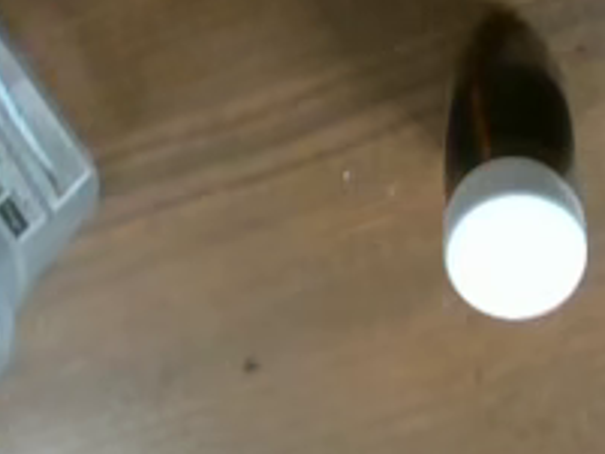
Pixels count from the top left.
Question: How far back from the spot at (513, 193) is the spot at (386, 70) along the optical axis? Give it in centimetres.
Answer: 10.8

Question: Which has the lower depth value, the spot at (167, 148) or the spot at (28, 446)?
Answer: spot at (167, 148)

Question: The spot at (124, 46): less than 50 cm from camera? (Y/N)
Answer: Y

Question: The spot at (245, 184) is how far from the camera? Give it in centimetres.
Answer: 32.6

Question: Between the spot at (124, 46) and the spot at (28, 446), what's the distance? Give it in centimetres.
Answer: 15.7

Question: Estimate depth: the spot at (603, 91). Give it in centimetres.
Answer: 29.1

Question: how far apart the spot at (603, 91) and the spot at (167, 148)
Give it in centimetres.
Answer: 14.0

